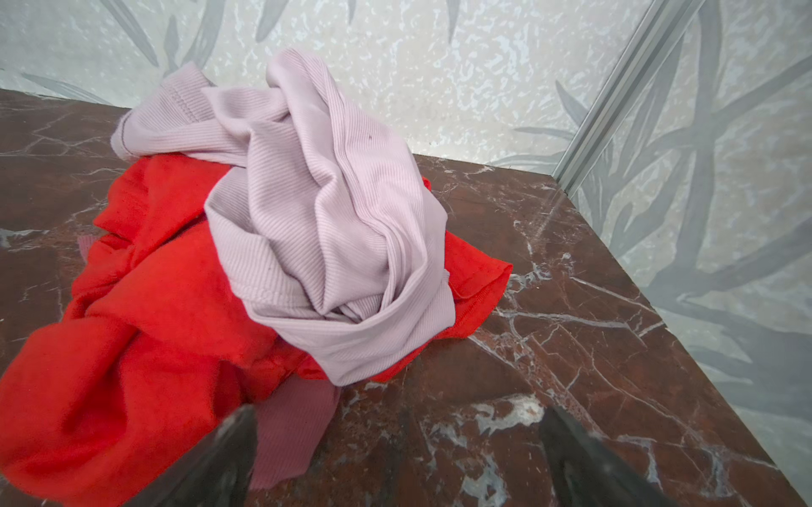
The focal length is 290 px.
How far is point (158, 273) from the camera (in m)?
0.119
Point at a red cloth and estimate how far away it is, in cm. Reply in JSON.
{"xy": [128, 379], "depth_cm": 10.3}
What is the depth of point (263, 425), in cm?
13.3
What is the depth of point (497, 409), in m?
0.187
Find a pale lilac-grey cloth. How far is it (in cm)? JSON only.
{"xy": [325, 215], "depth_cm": 13.8}
